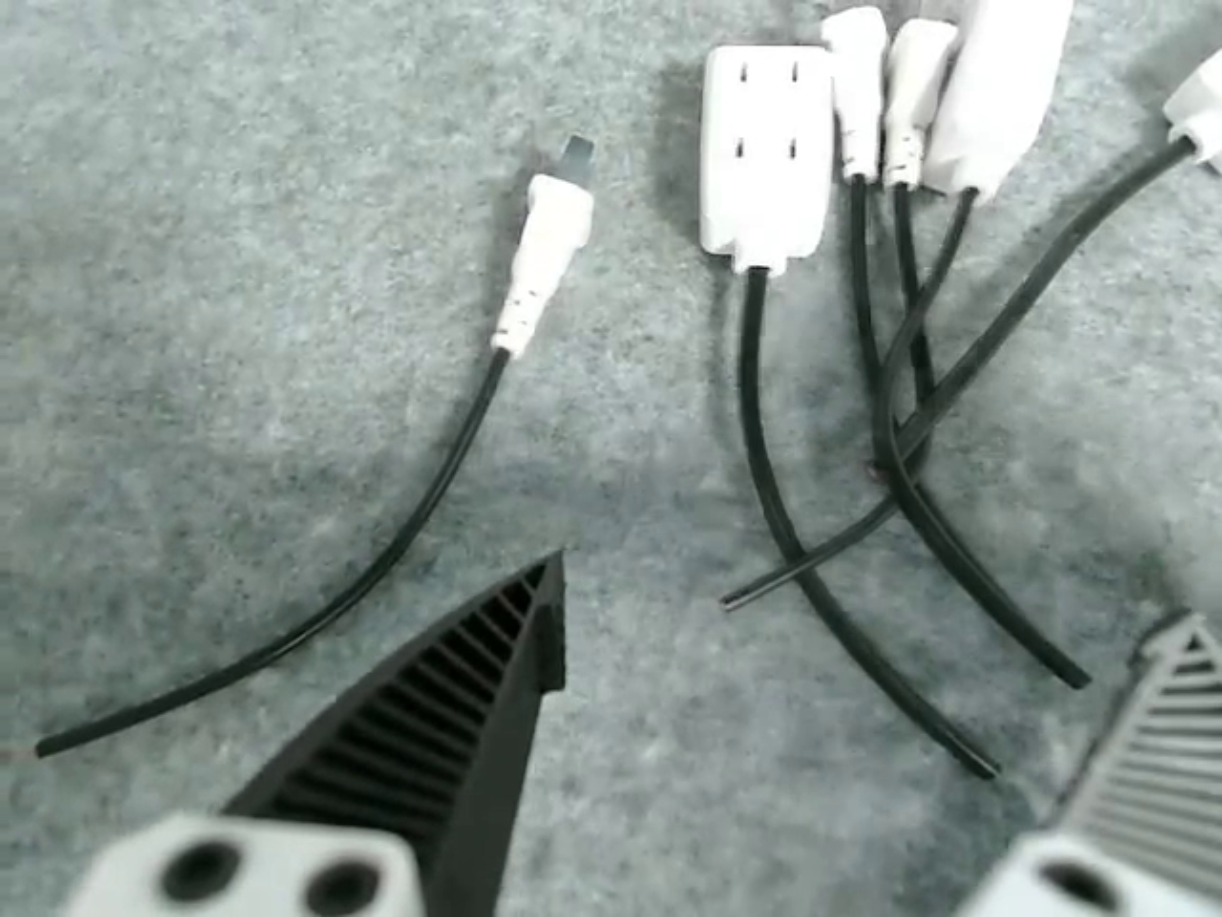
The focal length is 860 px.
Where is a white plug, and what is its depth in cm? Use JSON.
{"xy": [919, 58], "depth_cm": 20.7}
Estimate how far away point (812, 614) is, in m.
0.18
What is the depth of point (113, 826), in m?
0.17
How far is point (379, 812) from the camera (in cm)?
8.4
